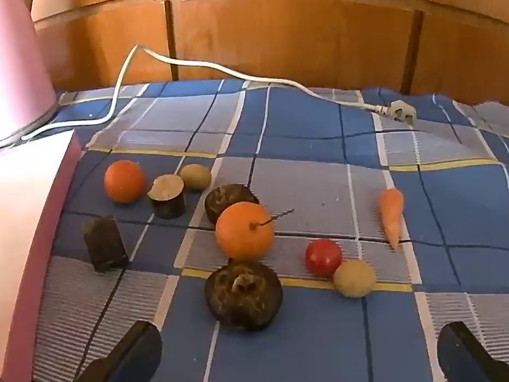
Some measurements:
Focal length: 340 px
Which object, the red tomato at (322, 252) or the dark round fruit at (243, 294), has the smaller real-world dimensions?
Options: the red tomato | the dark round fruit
the red tomato
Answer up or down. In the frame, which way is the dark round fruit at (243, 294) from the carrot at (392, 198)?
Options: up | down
down
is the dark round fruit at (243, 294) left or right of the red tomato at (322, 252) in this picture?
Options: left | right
left
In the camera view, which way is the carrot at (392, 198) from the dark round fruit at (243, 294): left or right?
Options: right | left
right
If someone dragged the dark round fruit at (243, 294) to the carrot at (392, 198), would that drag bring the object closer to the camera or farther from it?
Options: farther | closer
farther
